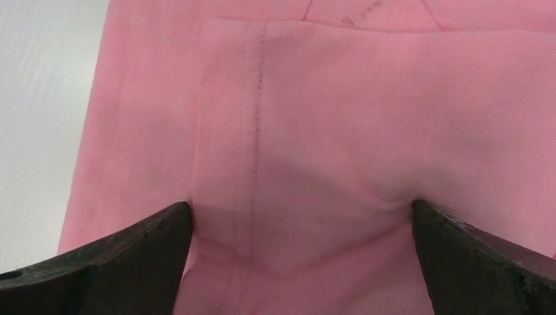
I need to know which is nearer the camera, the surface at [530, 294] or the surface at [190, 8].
The surface at [530, 294]
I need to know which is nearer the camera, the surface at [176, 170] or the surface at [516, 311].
The surface at [516, 311]
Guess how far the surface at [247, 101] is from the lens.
About 0.141 metres
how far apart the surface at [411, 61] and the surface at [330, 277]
About 0.090 metres
